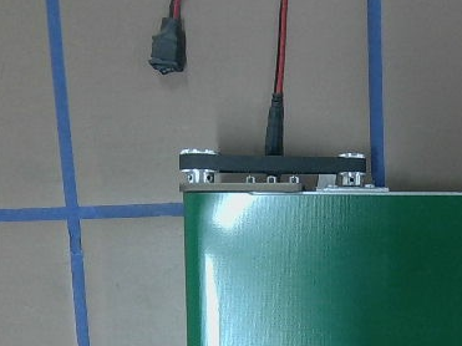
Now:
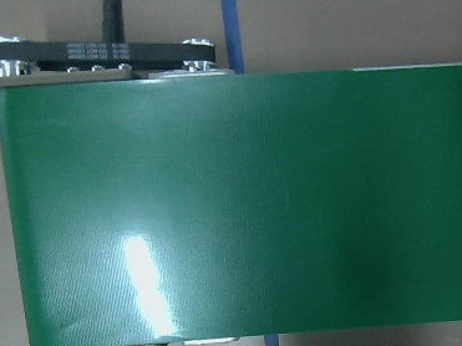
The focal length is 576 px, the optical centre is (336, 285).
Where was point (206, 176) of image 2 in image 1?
[354, 276]
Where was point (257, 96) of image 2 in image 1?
[405, 211]
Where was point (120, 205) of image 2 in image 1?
[279, 296]
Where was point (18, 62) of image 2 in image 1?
[206, 171]
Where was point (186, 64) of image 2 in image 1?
[341, 174]
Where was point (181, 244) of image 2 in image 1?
[327, 333]
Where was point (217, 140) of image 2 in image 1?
[367, 246]
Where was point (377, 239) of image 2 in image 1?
out of view
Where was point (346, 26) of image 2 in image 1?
out of view
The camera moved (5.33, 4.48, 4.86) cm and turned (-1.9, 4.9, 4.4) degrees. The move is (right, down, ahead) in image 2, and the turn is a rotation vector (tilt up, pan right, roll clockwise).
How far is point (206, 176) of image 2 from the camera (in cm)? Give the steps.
Match in image 1: (354, 276)
Lens distortion: small
Corrected for the turn = (354, 276) rotated by (1.9, -4.9, -4.4) degrees = (303, 257)
Disparity in x = 303 − 206 = 97 px
Pixels from centre = 303 − 336 = -33 px
Depth = (focal length × move right − pixels from centre × move ahead) ÷ disparity = (576 × 5.33 − (-33) × 4.86) ÷ 97 = (3070.08 − (-160.38)) ÷ 97 = 3230.46 ÷ 97 = 33.3 cm
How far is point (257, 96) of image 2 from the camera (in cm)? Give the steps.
Match in image 1: (405, 211)
Lens distortion: small
Corrected for the turn = (405, 211) rotated by (1.9, -4.9, -4.4) degrees = (349, 189)
Disparity in y = 189 − 96 = 93 px
Pixels from centre = 189 − 285 = -96 px
Depth = (focal length × move down − pixels from centre × move ahead) ÷ disparity = (576 × 4.48 − (-96) × 4.86) ÷ 93 = (2580.48 − (-466.56)) ÷ 93 = 3047.04 ÷ 93 = 32.8 cm
